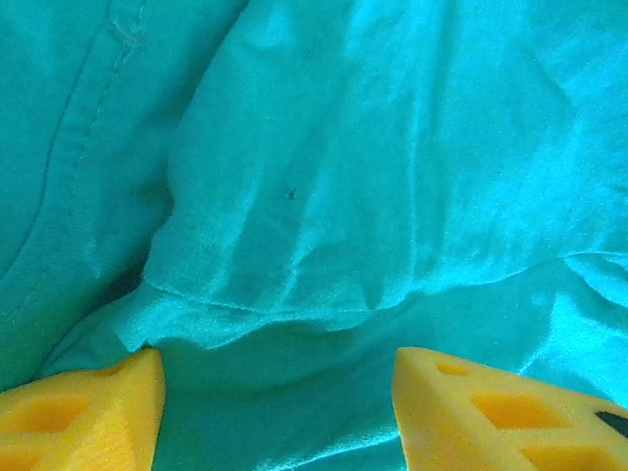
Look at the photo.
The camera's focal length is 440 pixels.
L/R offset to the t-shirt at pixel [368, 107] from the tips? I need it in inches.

0.9 inches right, roughly.

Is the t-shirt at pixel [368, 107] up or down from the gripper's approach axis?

Shift up.

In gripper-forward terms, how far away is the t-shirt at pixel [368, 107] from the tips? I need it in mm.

Approximately 36 millimetres.

